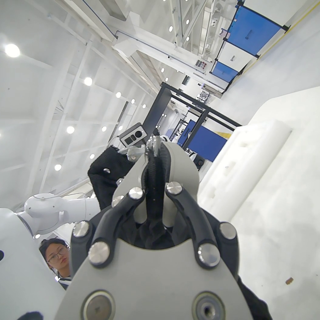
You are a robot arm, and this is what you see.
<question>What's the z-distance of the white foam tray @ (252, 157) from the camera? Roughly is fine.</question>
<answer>1 foot</answer>
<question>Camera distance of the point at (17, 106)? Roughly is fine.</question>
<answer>9 feet</answer>
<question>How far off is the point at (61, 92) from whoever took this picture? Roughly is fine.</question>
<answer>11 feet</answer>
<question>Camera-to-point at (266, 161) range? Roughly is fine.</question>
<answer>1 foot</answer>
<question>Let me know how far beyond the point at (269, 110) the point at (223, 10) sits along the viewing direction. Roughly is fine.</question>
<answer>11 feet</answer>
